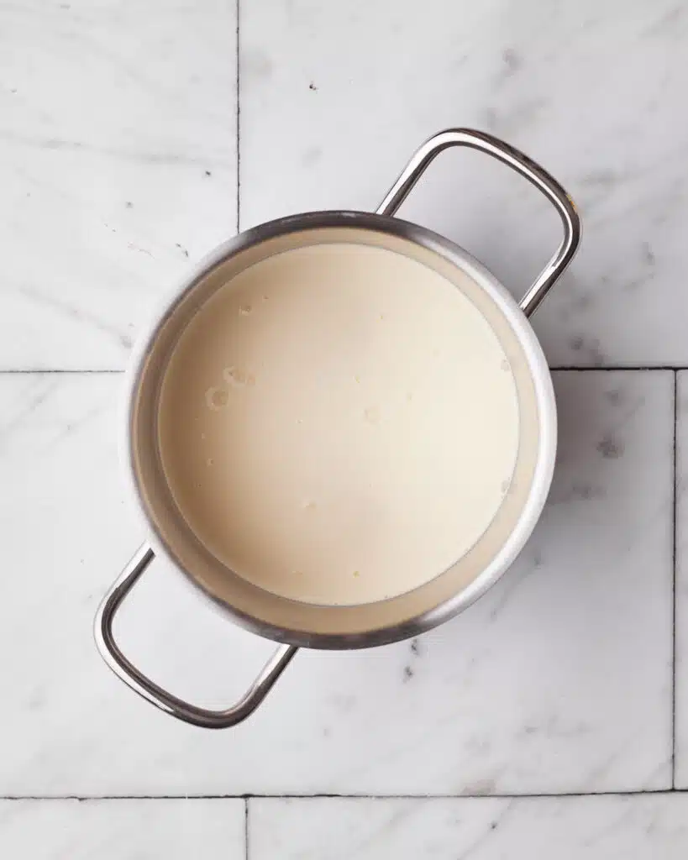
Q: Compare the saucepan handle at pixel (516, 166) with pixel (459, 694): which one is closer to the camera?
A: The saucepan handle at pixel (516, 166)
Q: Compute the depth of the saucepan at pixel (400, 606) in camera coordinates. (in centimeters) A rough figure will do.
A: Approximately 57 cm
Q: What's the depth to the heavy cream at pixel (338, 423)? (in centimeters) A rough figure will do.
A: Approximately 58 cm
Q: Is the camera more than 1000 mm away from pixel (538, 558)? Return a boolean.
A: False
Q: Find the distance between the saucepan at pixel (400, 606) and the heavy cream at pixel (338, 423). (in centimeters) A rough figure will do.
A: Approximately 8 cm
